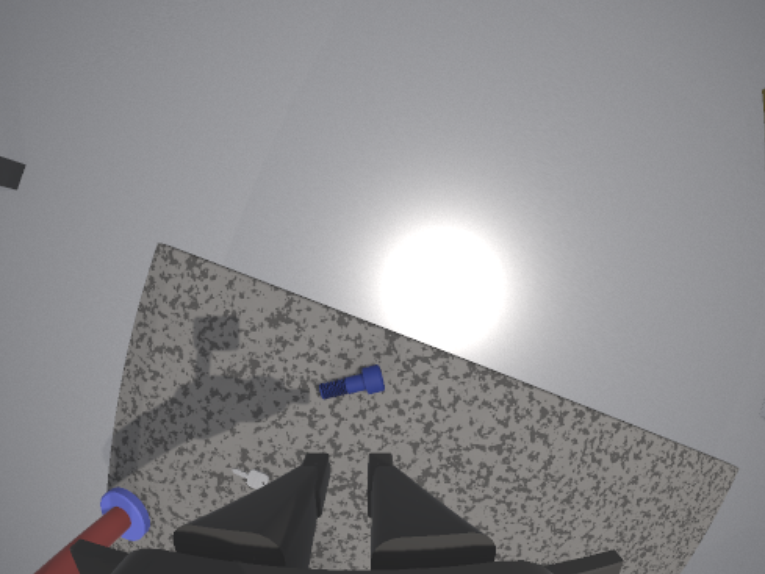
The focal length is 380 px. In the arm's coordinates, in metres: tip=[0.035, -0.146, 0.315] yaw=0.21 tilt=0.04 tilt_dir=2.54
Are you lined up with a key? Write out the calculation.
Key: pixel (254, 477)
Spot straight below the gripper: (372, 354)
Offset right in the picture ≈ -0.156 m
Offset up in the picture ≈ -0.162 m
Picture right, in the arm's axes = (cos(yaw), sin(yaw)) = (cos(0.21), sin(0.21)) = (0.978, 0.208)
Picture up, in the arm's axes = (-sin(yaw), cos(yaw)) = (-0.208, 0.978)
Move = offset right × picture right + offset up × picture up = -0.156 × (0.978, 0.208) + (-0.162) × (-0.208, 0.978) = (-0.119, -0.191) m
Goal = tip + move = (0.035, -0.146) + (-0.119, -0.191) = (-0.084, -0.337) m
Distance to move = √((-0.119)² + (-0.191)²) = 0.225 m
Lined up (within 0.02 m)? 0.225 ≥ 0.02, so no
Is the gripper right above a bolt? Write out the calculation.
Bolt: pixel (355, 383)
Spot straight below the gripper: (372, 354)
Offset right in the picture ≈ -0.018 m
Offset up in the picture ≈ -0.030 m
Picture right, in the arm's axes = (cos(yaw), sin(yaw)) = (cos(0.21), sin(0.21)) = (0.978, 0.208)
Picture up, in the arm's axes = (-sin(yaw), cos(yaw)) = (-0.208, 0.978)
Move = offset right × picture right + offset up × picture up = -0.018 × (0.978, 0.208) + (-0.030) × (-0.208, 0.978) = (-0.011, -0.033) m
Goal = tip + move = (0.035, -0.146) + (-0.011, -0.033) = (0.024, -0.179) m
Distance to move = √((-0.011)² + (-0.033)²) = 0.035 m
Lined up (within 0.02 m)? 0.035 ≥ 0.02, so no
